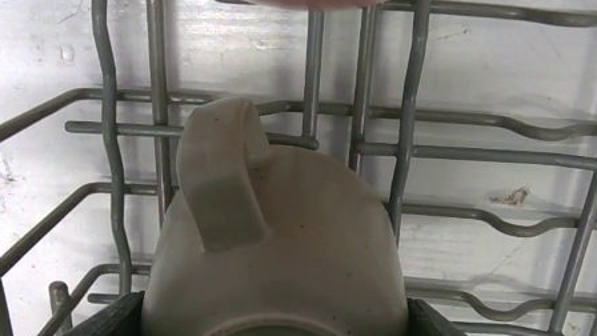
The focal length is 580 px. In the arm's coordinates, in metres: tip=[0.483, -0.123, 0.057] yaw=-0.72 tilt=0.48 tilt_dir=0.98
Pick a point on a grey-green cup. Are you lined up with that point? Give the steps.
Grey-green cup: pixel (276, 303)
Where the gripper would land: (278, 308)
Error right in the picture ≈ 0.003 m
Error up in the picture ≈ 0.020 m
Picture right, in the arm's axes = (cos(yaw), sin(yaw)) = (cos(-0.72), sin(-0.72)) = (0.752, -0.659)
Picture up, in the arm's axes = (-sin(yaw), cos(yaw)) = (0.659, 0.752)
Move = error right · picture right + error up · picture up = 0.003 · (0.752, -0.659) + 0.020 · (0.659, 0.752) = (0.015, 0.013) m
Target = tip + move = (0.483, -0.123) + (0.015, 0.013) = (0.498, -0.110) m
Length of the move = √(0.015² + 0.013²) = 0.01985 m
Lined up (within 0.02 m)? 0.01985 < 0.02, so yes
